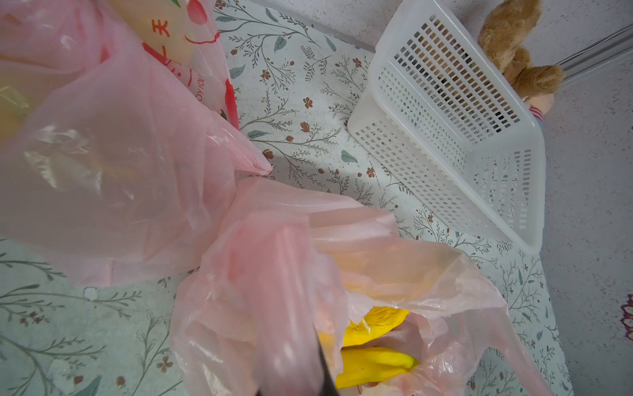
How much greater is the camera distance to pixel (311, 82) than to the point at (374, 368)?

92 millimetres

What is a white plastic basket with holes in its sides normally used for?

It is normally used for storing or carrying small items.

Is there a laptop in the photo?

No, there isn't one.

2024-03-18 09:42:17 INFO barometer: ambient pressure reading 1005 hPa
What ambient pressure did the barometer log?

The barometer logged an ambient pressure of 1005 hPa.

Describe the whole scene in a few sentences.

Translucent pink plastic bags lie on a pale surface patterned with leaves and small flowers, and one of them has bright yellow items showing at its opening. A white perforated basket stands near the top right, with something brown and fuzzy behind it. A pale speckled wall runs along the right side.

